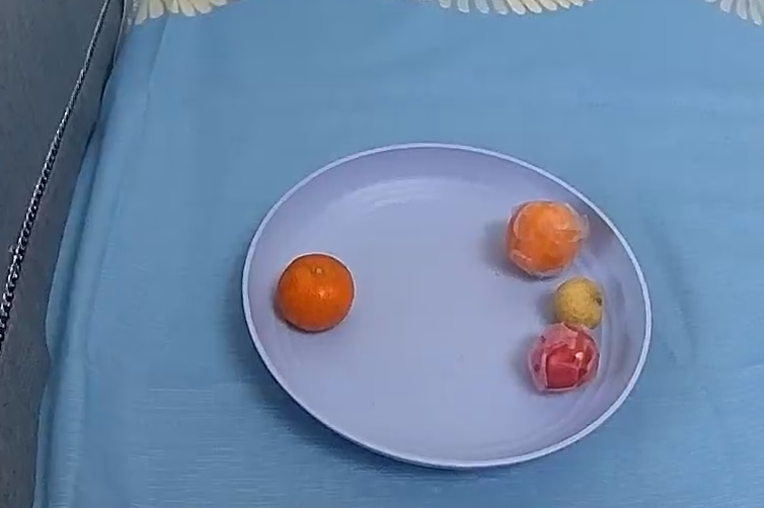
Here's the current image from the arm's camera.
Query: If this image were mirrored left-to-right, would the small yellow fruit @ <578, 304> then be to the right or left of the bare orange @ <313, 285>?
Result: left
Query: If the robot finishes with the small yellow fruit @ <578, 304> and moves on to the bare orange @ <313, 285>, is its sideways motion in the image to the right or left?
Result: left
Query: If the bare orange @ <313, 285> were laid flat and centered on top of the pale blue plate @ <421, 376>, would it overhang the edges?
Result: no
